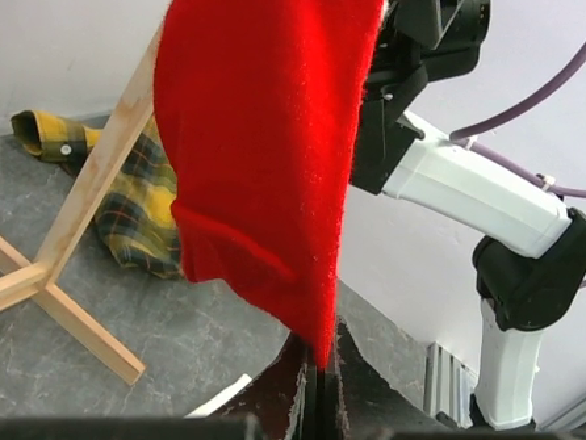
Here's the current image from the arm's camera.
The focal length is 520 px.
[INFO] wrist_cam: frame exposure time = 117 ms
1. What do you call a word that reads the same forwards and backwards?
A word that reads the same in both directions is called a palindrome.
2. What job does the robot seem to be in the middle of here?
Handling or hanging clothes
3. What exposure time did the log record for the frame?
The log recorded an exposure time of 117 ms.
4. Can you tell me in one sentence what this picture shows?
A piece of red fabric hangs in front of the camera, with a white and black robot arm, a wooden frame and a yellow plaid garment on a grey floor behind it.
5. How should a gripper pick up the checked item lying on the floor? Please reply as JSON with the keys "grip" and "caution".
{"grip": "pinch a raised fold of the fabric and lift slowly", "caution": "avoid snagging it on the wooden frame beside it"}
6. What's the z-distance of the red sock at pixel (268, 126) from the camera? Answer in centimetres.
I'd estimate 11.6 cm.
